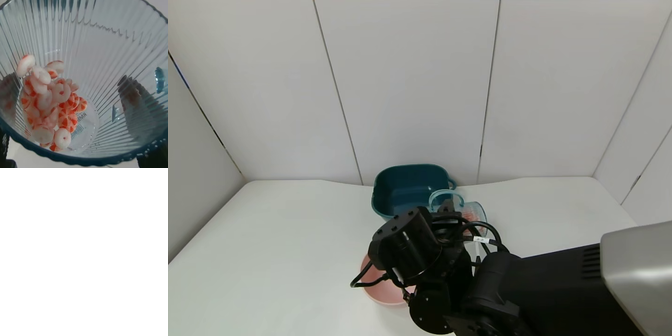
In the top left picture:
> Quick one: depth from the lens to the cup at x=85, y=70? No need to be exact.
Roughly 0.15m
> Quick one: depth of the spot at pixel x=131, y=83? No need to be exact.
Roughly 0.13m
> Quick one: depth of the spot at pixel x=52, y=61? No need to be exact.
Roughly 0.14m
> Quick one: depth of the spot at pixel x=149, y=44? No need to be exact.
Roughly 0.12m
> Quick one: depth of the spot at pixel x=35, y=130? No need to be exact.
Roughly 0.12m
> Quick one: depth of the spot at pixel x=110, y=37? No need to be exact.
Roughly 0.13m
